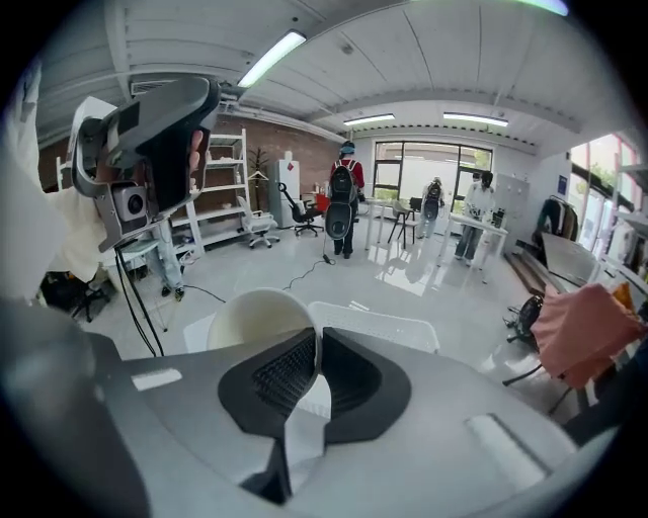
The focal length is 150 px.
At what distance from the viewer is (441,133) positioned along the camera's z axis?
9.028ft

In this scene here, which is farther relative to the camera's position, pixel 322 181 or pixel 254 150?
pixel 322 181

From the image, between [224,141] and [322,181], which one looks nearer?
[224,141]

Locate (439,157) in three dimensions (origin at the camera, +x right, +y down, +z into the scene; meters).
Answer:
(3.365, -2.787, 3.282)

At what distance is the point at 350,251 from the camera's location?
7.356 ft

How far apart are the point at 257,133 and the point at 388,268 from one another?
149.47 inches

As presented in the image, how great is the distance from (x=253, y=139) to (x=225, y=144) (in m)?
0.724

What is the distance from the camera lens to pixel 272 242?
8.840 feet

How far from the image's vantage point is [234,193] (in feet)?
9.176

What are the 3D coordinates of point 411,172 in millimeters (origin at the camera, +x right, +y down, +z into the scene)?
(2784, -2563, 4030)

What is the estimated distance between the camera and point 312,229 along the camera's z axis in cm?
318.9

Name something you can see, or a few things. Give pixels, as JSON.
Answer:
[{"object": "white slotted plastic basket", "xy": [385, 326]}]

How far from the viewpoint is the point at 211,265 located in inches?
73.35

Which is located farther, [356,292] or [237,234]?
[237,234]

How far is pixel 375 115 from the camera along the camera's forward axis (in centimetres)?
245.9

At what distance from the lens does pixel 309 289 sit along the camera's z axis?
5.034 ft

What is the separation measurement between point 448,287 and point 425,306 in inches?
22.89

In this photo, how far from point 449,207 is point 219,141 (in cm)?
553.1
